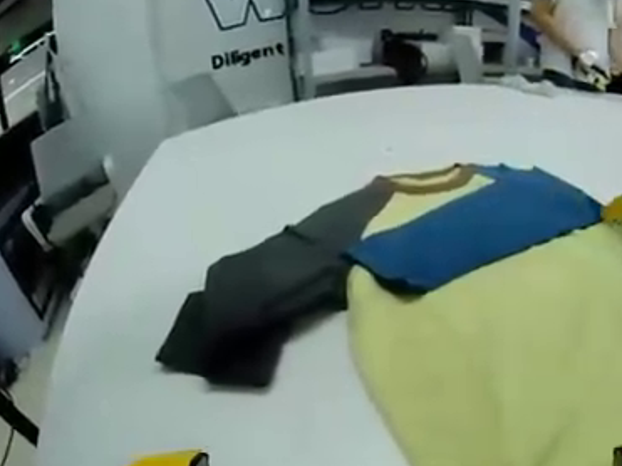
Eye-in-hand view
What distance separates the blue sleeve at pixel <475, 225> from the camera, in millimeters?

325 millimeters.

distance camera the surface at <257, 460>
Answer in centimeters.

17.8 centimeters.

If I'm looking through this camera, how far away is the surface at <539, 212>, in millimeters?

334 millimeters.

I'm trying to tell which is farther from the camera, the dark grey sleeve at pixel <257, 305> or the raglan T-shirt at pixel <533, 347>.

The dark grey sleeve.

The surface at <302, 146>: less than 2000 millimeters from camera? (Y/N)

Y.

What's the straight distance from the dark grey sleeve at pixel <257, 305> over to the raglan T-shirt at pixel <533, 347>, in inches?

8.2 inches.

